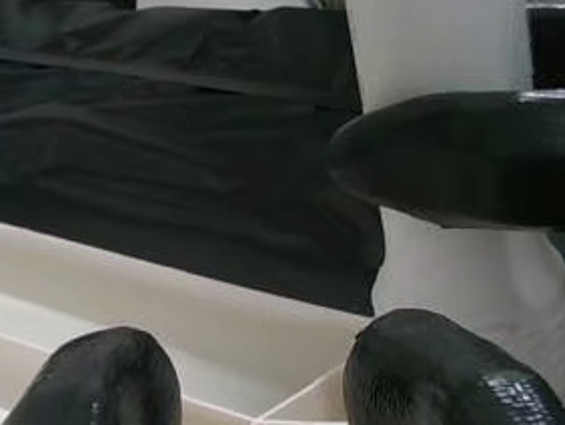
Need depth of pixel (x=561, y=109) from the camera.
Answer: It's 6.5 in away.
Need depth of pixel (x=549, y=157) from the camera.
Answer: It's 6.5 in away.
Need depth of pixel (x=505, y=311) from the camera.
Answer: It's 9.0 in away.
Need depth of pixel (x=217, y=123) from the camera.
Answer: It's 19.3 in away.
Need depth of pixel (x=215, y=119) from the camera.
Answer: It's 19.5 in away.
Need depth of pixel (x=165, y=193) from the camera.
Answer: It's 16.1 in away.
